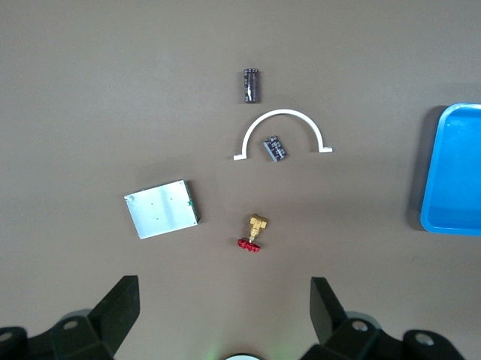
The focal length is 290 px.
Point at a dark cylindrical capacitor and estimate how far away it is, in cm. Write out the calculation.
Location: (251, 74)
Endpoints: (251, 68), (252, 103)
Apparent size = √((252 - 251)² + (103 - 68)²) = 35 px
Physical size ≈ 6.5 cm
Distance from the camera = focal length · physical size / apparent size = 290 · 6.5 / 35 = 53.9 cm
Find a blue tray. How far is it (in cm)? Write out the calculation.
Location: (452, 204)
Endpoints: (450, 106), (450, 233)
Apparent size = 233 - 106 = 127 px
Physical size ≈ 25.9 cm
Distance from the camera = focal length · physical size / apparent size = 290 · 25.9 / 127 = 59.1 cm
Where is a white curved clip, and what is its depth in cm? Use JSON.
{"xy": [282, 112], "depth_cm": 58.2}
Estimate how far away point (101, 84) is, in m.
0.589
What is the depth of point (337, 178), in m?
0.615
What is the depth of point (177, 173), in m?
0.622
